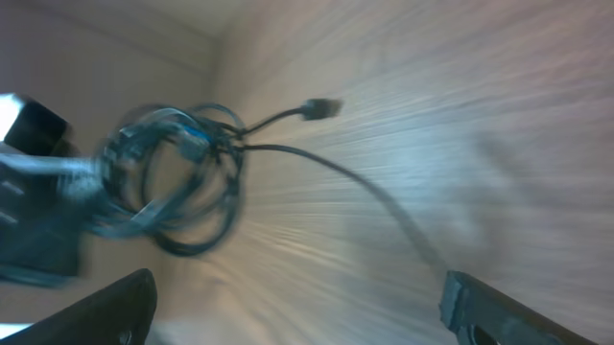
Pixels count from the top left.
How far apart are the spot at pixel <409, 184> and the spot at pixel <362, 314> in real space, point to point? Tell me briefly.
About 12.2cm apart.

By what amount is the spot at pixel <356, 26> deeper than the spot at pixel <409, 184>? Tell me briefly.
10.5cm behind.

Please tell me the depth of the spot at pixel <362, 314> as seen from the camera. Tell me briefly.
Looks like 27.3cm.

Find which of the spot at pixel <89, 68> and the spot at pixel <245, 193> lies farther from the camera. Tell me briefly.
The farther one is the spot at pixel <89, 68>.

Depth of the spot at pixel <232, 300> from the viewer? Tell me briefly.
It's about 47.6cm away.

